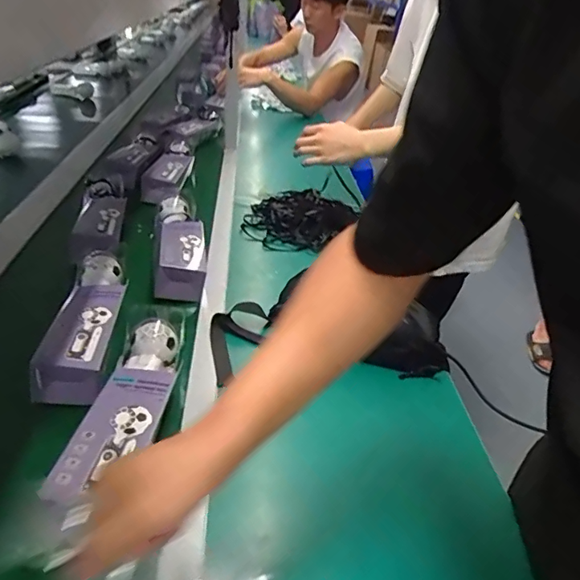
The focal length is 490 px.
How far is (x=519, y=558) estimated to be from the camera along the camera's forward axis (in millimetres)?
515

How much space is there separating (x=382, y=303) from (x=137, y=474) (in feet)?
0.767

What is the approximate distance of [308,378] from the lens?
1.315 feet

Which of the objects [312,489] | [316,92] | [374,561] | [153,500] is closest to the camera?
[153,500]

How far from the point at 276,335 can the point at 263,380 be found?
0.158 feet

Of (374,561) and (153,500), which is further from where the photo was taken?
(374,561)

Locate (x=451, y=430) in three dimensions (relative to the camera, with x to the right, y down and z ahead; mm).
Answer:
(219, 191, 673)

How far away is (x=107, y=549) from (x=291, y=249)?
29.49 inches

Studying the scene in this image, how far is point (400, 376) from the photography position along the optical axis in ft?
2.410

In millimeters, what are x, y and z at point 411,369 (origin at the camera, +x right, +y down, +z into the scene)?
(183, 120, 744)

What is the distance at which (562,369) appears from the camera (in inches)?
10.32

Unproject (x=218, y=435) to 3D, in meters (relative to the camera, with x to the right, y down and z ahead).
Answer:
(-0.051, 0.104, 0.355)

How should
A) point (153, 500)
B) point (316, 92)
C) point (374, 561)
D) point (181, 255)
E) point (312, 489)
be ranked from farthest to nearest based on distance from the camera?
1. point (316, 92)
2. point (181, 255)
3. point (312, 489)
4. point (374, 561)
5. point (153, 500)

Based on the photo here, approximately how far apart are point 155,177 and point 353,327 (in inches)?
33.36

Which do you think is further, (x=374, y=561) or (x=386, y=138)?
(x=386, y=138)

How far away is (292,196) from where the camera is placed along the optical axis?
1.201m

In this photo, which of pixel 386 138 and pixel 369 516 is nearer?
pixel 369 516

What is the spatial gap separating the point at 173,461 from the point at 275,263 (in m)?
0.650

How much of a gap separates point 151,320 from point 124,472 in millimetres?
377

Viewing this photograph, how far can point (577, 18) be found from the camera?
8.61 inches

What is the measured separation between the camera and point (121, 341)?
658mm

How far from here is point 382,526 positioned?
0.571m

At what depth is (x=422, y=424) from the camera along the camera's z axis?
68.4 centimetres
